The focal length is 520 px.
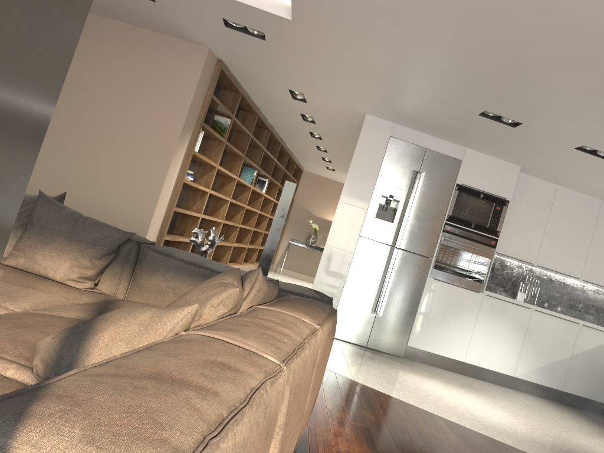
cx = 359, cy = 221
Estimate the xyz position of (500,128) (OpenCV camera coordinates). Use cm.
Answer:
(134, -88, 492)

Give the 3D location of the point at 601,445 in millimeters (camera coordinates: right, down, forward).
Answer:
(2112, 1952, 4517)

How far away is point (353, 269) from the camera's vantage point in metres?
5.78

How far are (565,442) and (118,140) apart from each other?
493cm

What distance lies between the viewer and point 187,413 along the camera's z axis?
2.44 ft

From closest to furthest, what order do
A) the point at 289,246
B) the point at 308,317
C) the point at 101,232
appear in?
the point at 308,317
the point at 101,232
the point at 289,246

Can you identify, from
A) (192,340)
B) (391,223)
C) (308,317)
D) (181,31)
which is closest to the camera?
(192,340)

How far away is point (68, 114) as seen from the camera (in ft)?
17.1

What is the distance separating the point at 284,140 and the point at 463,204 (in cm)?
427

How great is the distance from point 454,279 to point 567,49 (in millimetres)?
3270

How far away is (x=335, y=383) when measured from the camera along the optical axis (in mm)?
3852

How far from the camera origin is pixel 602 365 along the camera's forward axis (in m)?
6.09

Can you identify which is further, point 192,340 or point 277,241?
point 277,241

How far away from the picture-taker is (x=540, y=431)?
14.2 ft

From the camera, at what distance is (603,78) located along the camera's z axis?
131 inches

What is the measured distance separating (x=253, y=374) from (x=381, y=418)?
2497 mm

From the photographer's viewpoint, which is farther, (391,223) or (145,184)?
(391,223)

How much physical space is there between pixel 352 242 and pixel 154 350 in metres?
4.78

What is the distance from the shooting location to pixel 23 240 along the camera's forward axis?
244 cm

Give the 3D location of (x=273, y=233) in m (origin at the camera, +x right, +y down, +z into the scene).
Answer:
(-0.53, 0.08, 3.24)

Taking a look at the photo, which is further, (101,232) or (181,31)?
(181,31)

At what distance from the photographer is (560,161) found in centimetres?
537

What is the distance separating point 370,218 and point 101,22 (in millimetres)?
3428
